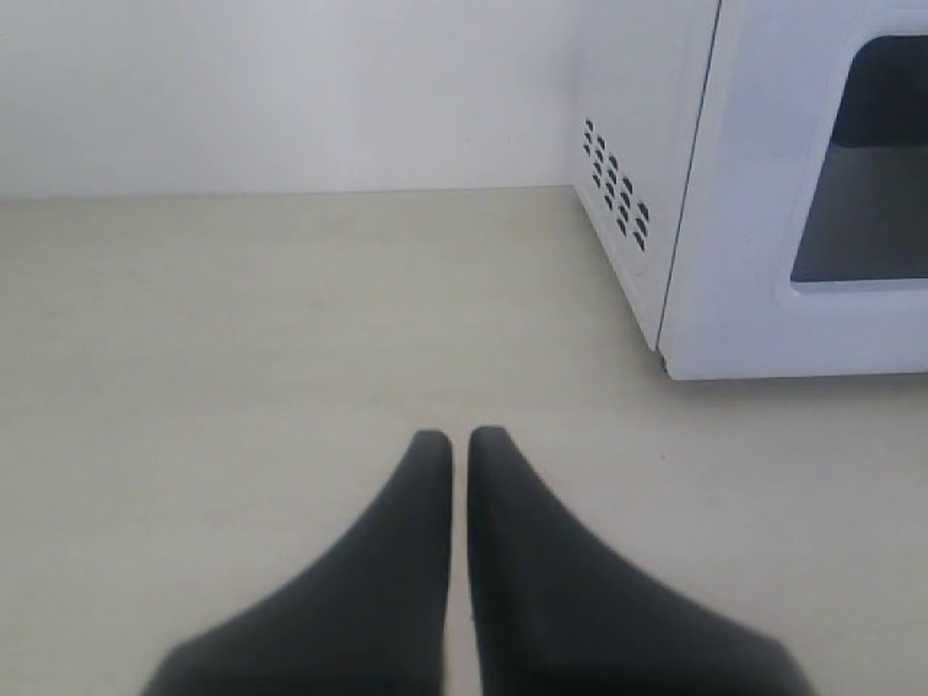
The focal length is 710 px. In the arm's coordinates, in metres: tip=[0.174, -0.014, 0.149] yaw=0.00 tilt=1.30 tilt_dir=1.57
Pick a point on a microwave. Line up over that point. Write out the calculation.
Microwave: pixel (748, 138)
Where the gripper would land: below the image
Offset right in the image: about 0.128 m
Offset up in the image: about 0.235 m
Image right, in the arm's axes = (cos(yaw), sin(yaw)) = (cos(0.00), sin(0.00)) = (1.000, 0.000)
Image up, in the arm's axes = (-sin(yaw), cos(yaw)) = (0.000, 1.000)
Move = offset right * image right + offset up * image up = 0.128 * (1.000, 0.000) + 0.235 * (0.000, 1.000) = (0.128, 0.235) m
New position = tip + move = (0.174, -0.014) + (0.128, 0.235) = (0.302, 0.221) m
Length of the move = sqrt(0.128^2 + 0.235^2) = 0.268 m
Lined up before the move (within 0.02 m)? 0.268 >= 0.02, so no
